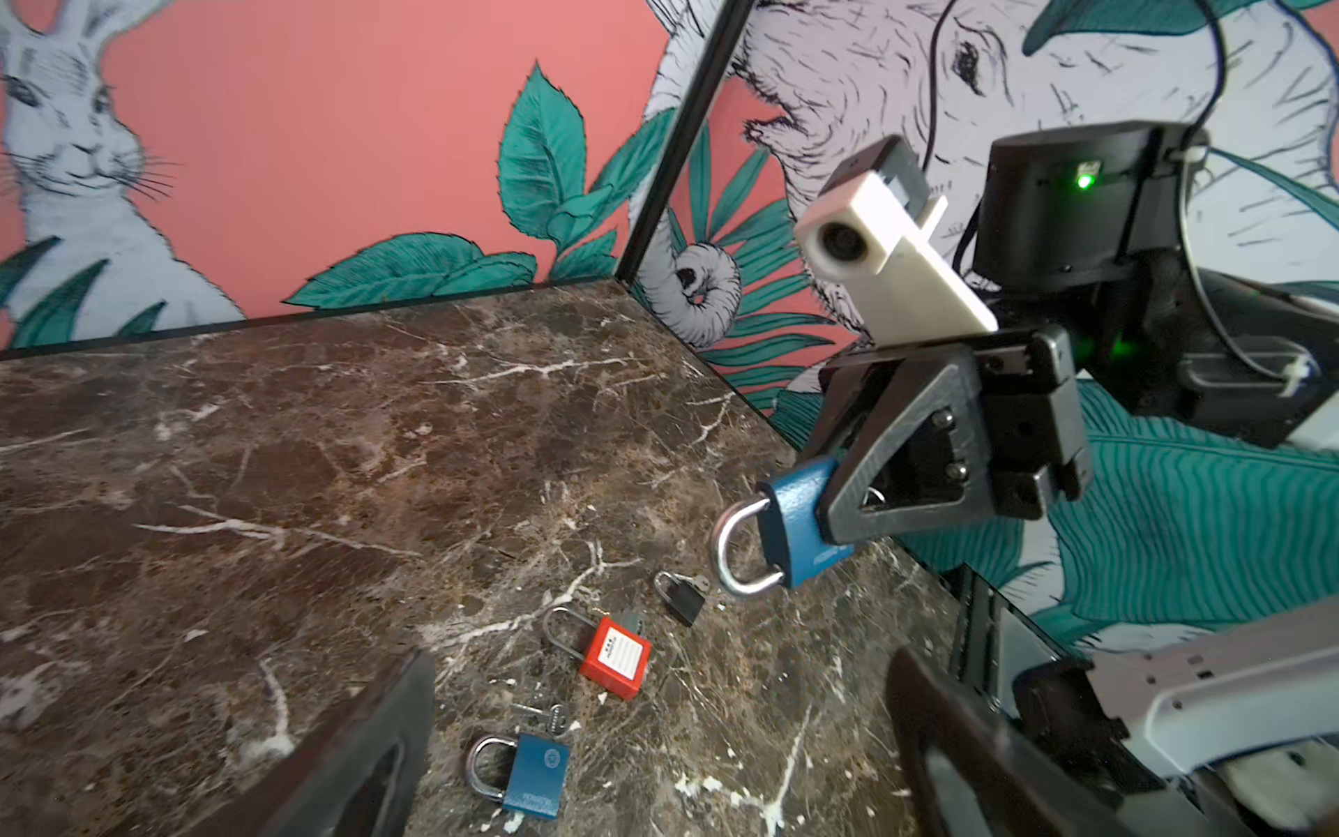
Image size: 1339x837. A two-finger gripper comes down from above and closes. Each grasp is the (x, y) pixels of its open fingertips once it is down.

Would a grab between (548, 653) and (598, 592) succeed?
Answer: No

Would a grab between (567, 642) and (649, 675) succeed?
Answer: Yes

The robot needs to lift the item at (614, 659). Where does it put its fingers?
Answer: [[586, 627], [645, 694]]

